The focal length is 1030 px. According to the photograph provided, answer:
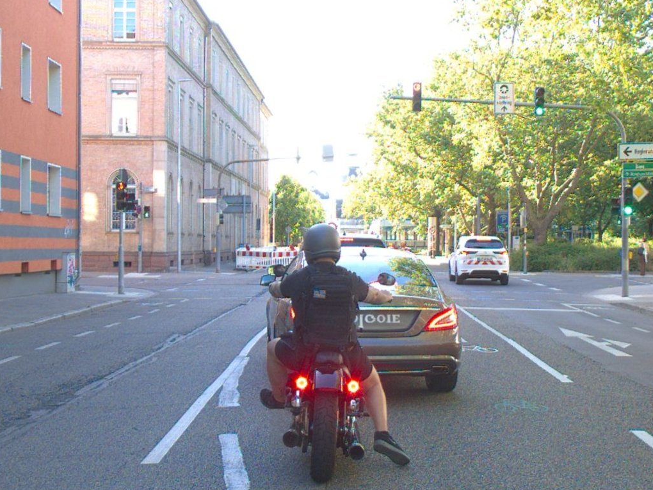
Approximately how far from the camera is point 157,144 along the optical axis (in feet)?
159

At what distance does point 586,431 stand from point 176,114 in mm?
44872

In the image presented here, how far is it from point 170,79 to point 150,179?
478cm

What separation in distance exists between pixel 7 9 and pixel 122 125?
23869mm

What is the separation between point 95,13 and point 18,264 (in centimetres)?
2515

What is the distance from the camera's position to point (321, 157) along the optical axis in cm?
5180

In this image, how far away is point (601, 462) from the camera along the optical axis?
7.28 m

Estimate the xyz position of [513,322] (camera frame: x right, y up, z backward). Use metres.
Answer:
(3.61, -1.43, -19.89)

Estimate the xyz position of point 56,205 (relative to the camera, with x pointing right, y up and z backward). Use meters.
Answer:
(-7.68, 1.06, -29.86)

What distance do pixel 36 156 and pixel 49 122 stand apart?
1.51 meters

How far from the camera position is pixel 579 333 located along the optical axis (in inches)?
699

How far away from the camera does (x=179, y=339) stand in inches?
661

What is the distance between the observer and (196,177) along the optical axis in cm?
5767

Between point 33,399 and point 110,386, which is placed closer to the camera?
point 33,399

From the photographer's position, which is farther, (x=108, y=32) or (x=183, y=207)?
(x=183, y=207)

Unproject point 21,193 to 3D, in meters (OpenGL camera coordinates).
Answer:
(-7.63, 1.24, -26.27)

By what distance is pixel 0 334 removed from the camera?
18.0m

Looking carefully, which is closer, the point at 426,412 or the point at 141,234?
the point at 426,412

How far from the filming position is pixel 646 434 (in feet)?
27.4

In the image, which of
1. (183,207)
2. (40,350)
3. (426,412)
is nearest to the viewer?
(426,412)

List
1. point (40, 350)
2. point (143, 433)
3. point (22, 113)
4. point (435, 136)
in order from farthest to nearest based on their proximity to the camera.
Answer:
point (435, 136)
point (22, 113)
point (40, 350)
point (143, 433)

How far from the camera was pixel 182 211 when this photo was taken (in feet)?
177

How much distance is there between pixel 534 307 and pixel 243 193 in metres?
54.9
